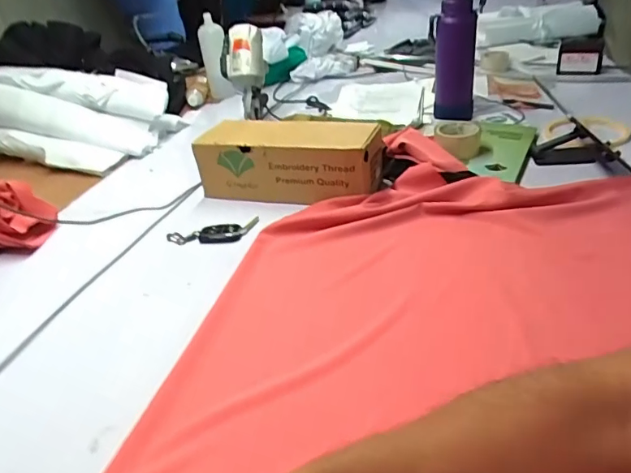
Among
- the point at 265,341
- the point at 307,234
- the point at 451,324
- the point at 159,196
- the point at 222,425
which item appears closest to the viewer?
the point at 222,425

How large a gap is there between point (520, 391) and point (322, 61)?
4.927 ft

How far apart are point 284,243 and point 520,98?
839 millimetres

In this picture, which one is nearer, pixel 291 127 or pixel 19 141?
pixel 291 127

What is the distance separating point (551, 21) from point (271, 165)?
1530mm

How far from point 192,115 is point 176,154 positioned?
31.5 centimetres

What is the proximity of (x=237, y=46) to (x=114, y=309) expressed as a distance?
73.0cm

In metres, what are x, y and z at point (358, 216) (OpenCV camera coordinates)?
(0.072, -0.034, 0.809)

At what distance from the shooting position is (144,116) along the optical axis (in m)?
1.24

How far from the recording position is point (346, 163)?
829mm

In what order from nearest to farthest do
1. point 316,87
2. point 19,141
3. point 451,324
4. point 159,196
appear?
point 451,324 → point 159,196 → point 19,141 → point 316,87

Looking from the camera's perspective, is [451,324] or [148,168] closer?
[451,324]

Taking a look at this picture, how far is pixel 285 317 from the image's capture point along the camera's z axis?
617 mm

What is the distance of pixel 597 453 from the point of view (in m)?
0.28

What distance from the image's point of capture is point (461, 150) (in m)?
0.97

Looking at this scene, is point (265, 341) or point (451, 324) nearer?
point (265, 341)

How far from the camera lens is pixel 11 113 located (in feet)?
3.99

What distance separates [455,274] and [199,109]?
1.10 m

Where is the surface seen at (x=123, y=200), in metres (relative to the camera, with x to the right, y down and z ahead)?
(-0.412, -0.076, 1.035)

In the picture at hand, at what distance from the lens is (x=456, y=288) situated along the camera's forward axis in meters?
0.70

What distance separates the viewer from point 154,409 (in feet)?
1.72

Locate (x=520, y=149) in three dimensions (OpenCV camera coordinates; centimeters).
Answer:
(43.6, -18.5, 102.9)

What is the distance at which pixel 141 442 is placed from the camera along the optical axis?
1.621 ft
